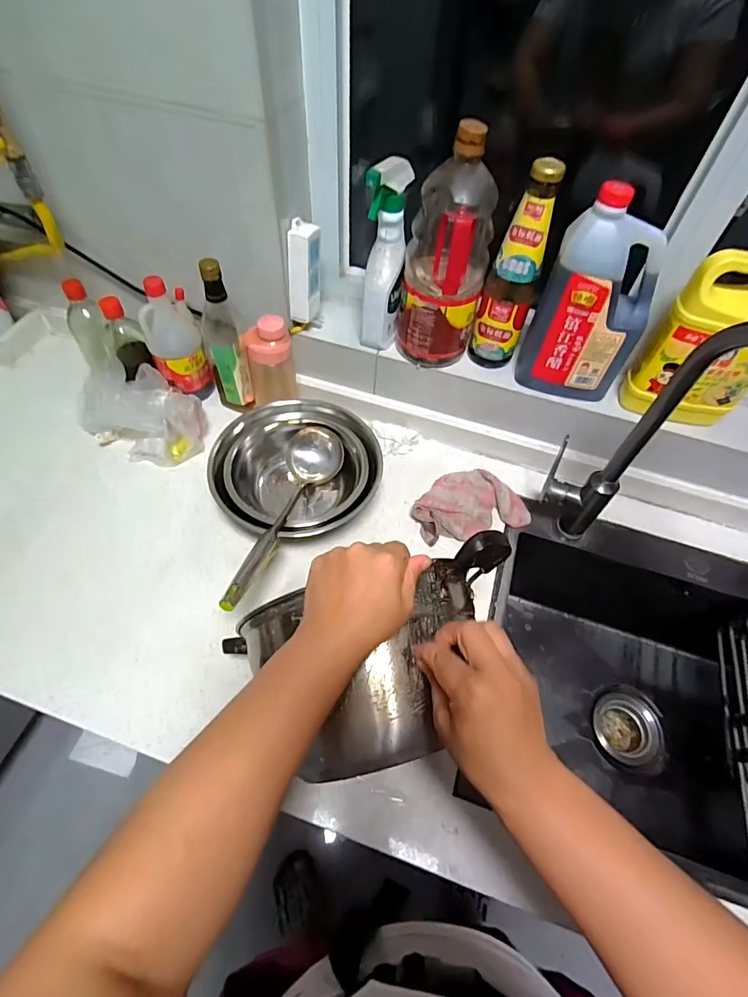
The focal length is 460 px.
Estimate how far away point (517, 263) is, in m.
0.602
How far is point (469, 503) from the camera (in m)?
0.711
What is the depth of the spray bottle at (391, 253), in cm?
65.0
